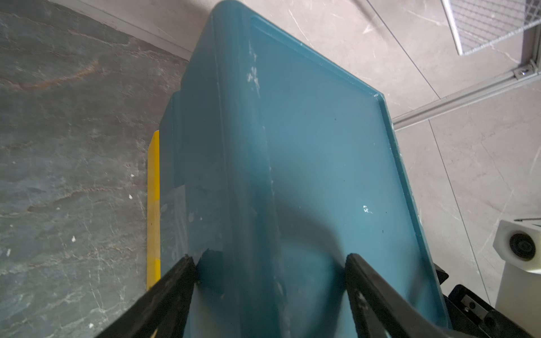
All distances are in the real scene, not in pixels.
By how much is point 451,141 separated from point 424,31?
405mm

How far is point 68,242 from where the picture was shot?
0.615 feet

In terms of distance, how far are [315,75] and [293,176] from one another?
0.252ft

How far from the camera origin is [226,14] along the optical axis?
9.3 centimetres

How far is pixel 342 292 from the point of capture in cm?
9.2

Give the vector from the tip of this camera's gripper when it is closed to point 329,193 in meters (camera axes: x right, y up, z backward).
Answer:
(0.034, 0.033, -0.012)

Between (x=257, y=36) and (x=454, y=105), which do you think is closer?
(x=257, y=36)

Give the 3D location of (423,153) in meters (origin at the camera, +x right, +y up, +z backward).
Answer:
(0.525, 0.024, -0.647)

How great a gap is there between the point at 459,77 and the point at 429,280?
23.03 inches

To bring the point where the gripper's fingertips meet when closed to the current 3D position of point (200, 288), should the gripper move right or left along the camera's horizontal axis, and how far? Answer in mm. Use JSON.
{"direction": "left", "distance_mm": 32}

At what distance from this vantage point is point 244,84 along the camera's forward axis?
8.4 cm

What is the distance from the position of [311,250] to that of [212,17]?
0.388ft

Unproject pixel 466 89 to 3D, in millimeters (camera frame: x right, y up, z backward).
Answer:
(571, 195, -548)

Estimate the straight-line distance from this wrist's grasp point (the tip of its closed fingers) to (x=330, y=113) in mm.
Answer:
100

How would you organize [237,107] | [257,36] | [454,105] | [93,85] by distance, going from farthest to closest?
[454,105] → [93,85] → [257,36] → [237,107]

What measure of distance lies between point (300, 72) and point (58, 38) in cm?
30.0

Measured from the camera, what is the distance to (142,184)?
0.779ft

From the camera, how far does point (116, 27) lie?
0.270 meters

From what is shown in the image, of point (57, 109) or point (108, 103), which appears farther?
point (108, 103)

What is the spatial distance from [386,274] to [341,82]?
134 mm

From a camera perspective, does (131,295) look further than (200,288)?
Yes

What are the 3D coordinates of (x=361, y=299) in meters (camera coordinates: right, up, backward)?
(0.040, -0.056, -0.082)

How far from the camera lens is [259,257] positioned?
0.213 ft

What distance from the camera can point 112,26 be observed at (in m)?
0.267

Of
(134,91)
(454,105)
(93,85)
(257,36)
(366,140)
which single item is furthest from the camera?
(454,105)

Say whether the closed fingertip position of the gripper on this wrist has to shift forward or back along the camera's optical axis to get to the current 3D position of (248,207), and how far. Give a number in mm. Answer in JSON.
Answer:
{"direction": "back", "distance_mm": 27}

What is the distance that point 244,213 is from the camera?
68 millimetres
